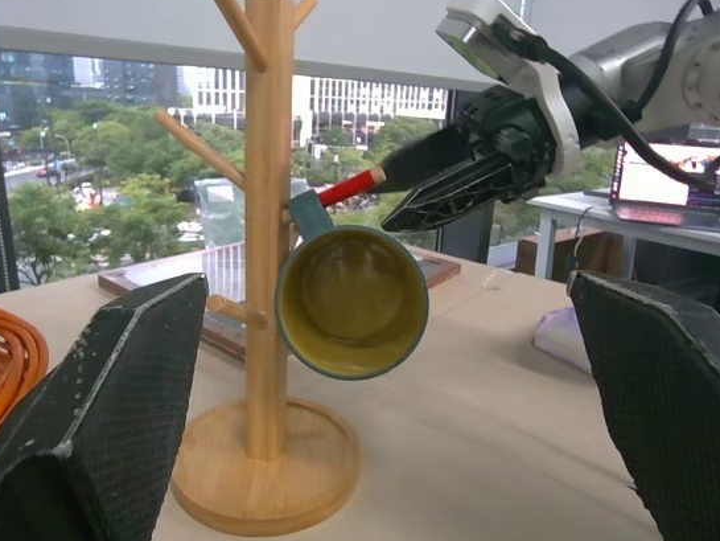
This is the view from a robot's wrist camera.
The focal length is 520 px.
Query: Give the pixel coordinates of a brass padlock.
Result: No brass padlock in view.
Query: What is the distance between the camera and the tall light-wood mug tree located at (267,270)? Use cm. A rough figure will do. Number only.
Result: 29
Query: Is point (13,267) set back farther from the camera than point (572,516)? Reply YES or NO.
Result: YES.
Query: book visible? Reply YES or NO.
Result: NO.
